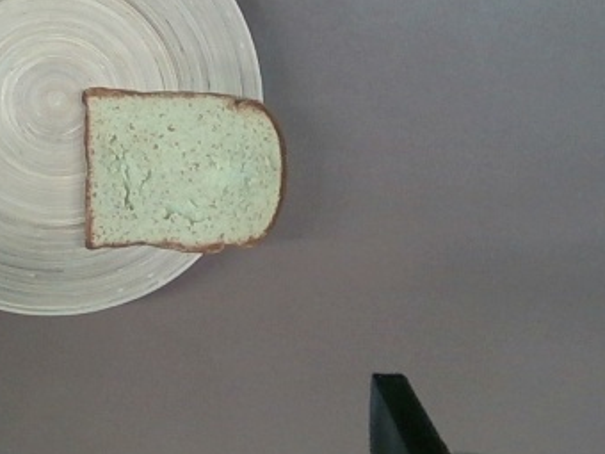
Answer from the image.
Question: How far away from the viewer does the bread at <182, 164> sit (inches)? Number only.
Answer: 18.8

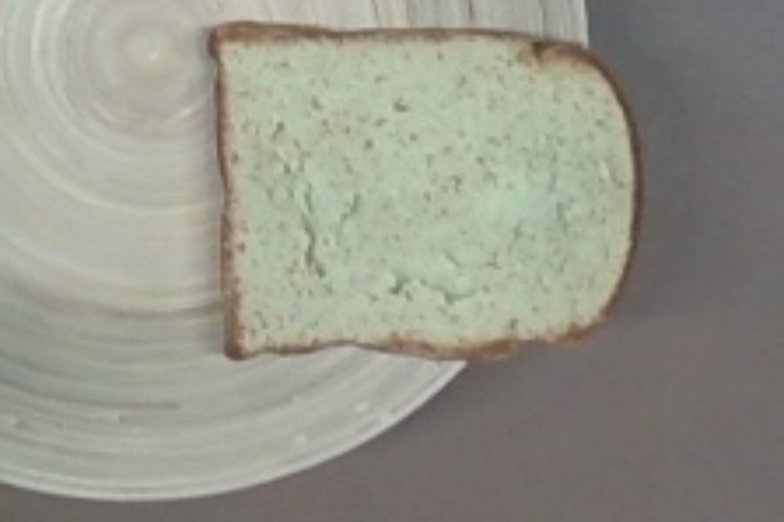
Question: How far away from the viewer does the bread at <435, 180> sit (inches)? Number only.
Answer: 17.8

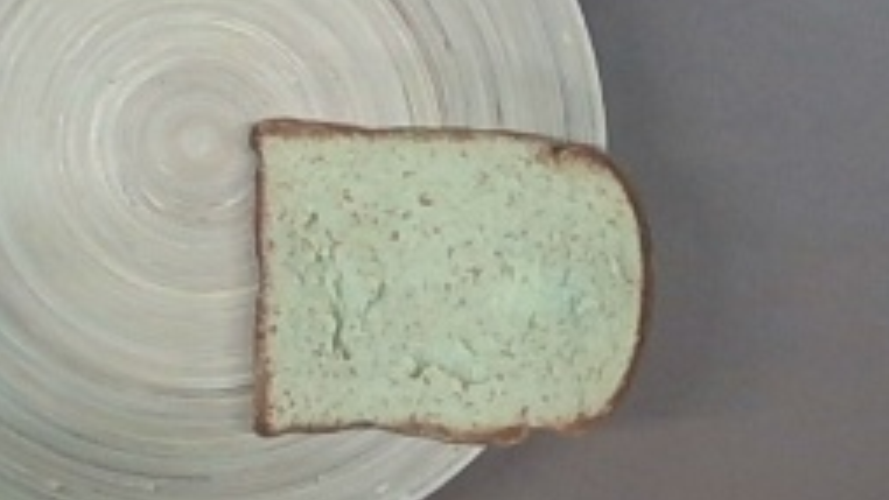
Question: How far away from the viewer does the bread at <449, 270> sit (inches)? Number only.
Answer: 18.8

